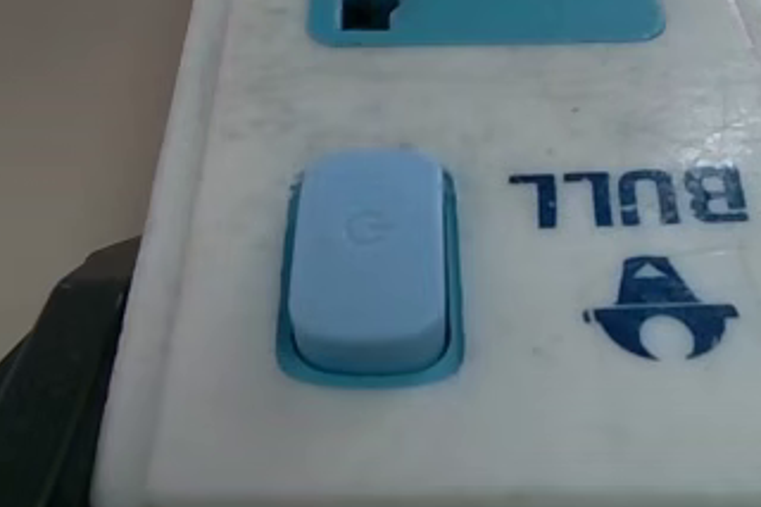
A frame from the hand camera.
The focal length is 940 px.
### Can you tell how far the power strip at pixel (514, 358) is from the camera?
I'd estimate 6.3 centimetres.

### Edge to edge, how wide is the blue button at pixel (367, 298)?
Something like 1.1 centimetres.

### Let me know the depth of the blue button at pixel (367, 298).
I'd say 6.3 centimetres.

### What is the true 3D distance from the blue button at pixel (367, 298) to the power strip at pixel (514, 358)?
It comes to 1.1 centimetres.

